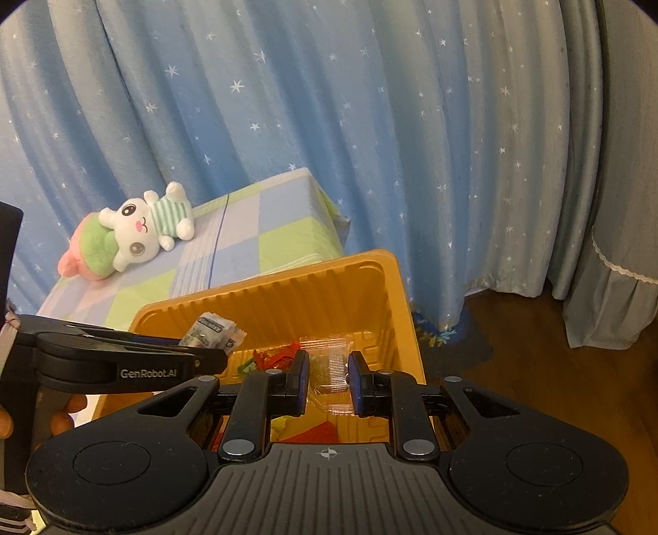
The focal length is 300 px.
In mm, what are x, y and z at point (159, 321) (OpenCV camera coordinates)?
(-175, 38, 287)

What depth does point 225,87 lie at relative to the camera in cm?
52.7

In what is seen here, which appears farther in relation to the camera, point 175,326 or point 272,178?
point 272,178

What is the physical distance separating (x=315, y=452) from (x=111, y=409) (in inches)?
10.22

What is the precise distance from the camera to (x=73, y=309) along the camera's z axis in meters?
0.49

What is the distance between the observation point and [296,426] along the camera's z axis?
221 mm

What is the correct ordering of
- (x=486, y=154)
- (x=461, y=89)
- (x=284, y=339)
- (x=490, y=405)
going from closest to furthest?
(x=490, y=405), (x=284, y=339), (x=461, y=89), (x=486, y=154)

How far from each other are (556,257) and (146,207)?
1.29m

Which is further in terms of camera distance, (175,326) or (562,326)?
(562,326)

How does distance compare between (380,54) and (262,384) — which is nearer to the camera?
(262,384)

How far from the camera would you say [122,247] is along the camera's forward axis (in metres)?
0.47

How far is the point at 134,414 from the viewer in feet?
0.20

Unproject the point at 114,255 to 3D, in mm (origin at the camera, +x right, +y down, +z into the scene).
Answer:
(-408, -56, 488)

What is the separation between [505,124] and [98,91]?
1.05 m

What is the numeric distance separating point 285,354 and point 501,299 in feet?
3.72

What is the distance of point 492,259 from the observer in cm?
105.2

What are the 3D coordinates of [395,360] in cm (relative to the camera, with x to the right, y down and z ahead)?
(4.1, 4.7, 18.3)

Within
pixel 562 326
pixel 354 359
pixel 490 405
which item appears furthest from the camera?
pixel 562 326

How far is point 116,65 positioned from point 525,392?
146.0 centimetres

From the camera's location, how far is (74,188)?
1.953ft

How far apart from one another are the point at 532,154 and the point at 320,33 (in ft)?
2.27

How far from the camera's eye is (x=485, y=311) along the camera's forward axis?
1.10 meters

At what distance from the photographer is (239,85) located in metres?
0.52
